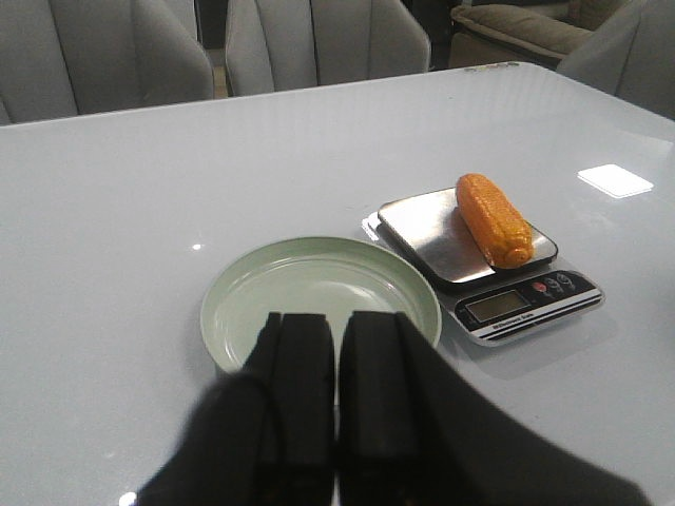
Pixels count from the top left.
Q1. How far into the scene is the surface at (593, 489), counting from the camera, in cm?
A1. approx. 6.1 centimetres

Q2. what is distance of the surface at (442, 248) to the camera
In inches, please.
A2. approx. 19.2 inches

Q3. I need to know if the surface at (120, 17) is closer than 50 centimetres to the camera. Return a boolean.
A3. false

